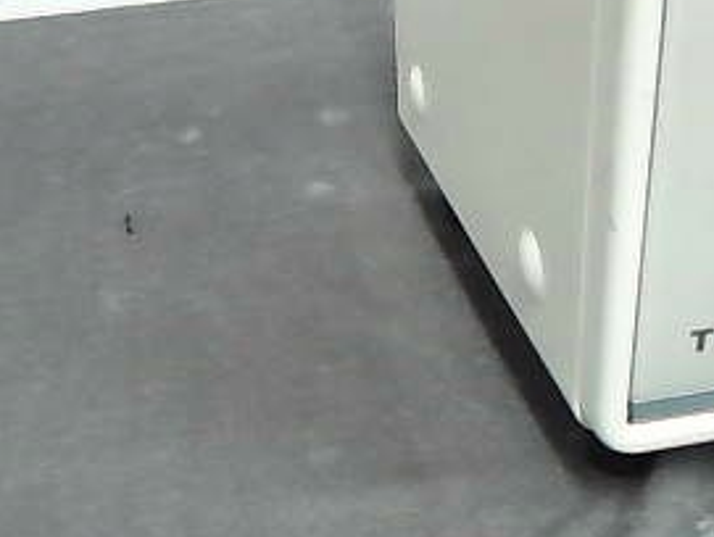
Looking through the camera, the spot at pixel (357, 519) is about 30.8 cm away.
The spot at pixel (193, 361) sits 37.6 cm from the camera.
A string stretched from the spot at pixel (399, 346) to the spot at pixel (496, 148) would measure 8.0 cm.
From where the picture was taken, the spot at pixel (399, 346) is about 37.7 cm away.
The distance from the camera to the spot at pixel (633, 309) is 26.4 cm.
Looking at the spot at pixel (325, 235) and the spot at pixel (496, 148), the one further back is the spot at pixel (325, 235).
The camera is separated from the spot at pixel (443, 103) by 38.2 cm.
